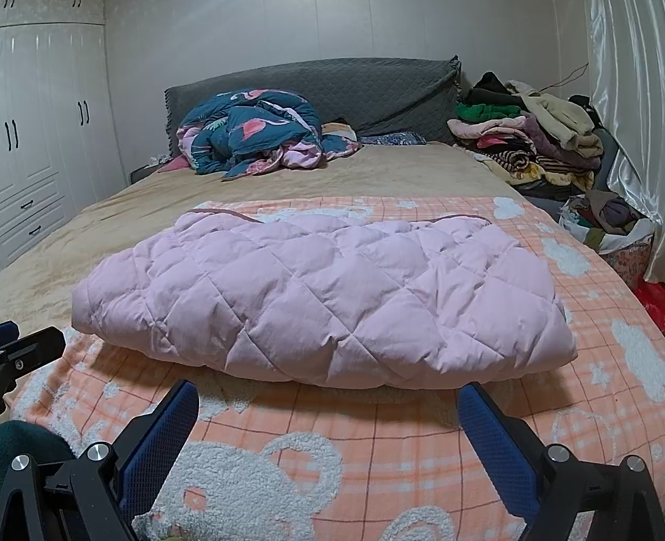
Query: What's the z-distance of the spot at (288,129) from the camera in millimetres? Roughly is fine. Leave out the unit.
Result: 1317
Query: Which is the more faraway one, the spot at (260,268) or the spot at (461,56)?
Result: spot at (461,56)
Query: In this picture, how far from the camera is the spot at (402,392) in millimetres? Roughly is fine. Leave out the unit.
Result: 301
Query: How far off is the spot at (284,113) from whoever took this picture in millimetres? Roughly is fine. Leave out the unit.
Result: 1499
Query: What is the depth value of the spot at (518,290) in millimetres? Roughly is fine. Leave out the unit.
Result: 277
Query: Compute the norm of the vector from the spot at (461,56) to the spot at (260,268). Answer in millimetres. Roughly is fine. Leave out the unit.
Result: 2422
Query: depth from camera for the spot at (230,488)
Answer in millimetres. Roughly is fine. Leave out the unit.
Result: 219
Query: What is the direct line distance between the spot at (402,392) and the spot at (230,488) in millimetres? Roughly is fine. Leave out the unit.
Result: 190
